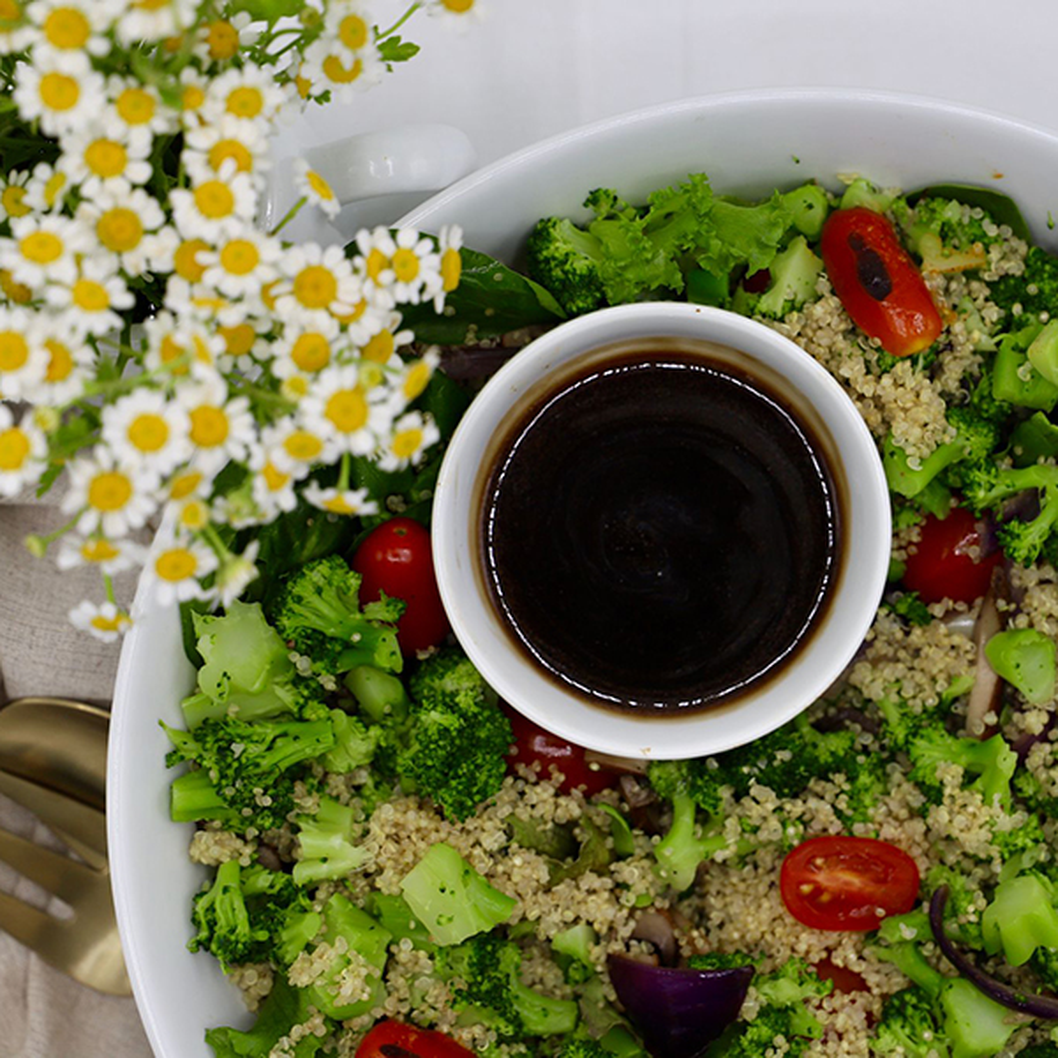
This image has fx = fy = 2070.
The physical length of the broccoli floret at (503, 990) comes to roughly 3 cm.
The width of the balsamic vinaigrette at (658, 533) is 7 cm.
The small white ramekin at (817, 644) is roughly 9 cm across.
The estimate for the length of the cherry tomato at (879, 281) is 3 cm.
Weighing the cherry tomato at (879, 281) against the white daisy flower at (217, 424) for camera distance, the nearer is the white daisy flower.
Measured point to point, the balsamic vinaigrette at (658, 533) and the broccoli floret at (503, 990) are 10 cm apart.
